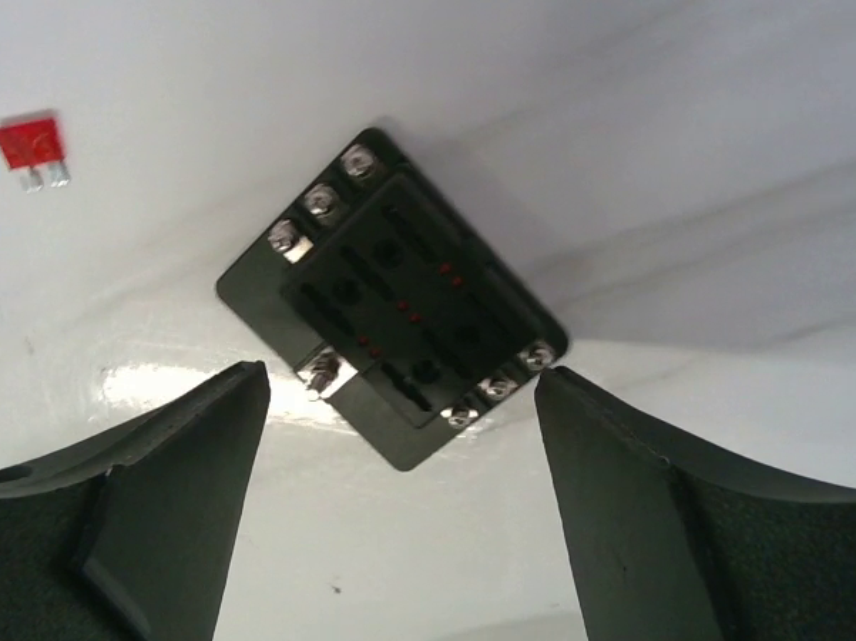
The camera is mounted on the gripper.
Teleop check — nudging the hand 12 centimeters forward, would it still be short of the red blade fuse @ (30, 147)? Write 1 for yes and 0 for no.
0
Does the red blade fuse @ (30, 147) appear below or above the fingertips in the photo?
above
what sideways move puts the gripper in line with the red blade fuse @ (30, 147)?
left: 10.9 centimeters
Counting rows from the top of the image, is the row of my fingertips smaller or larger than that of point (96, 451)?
smaller
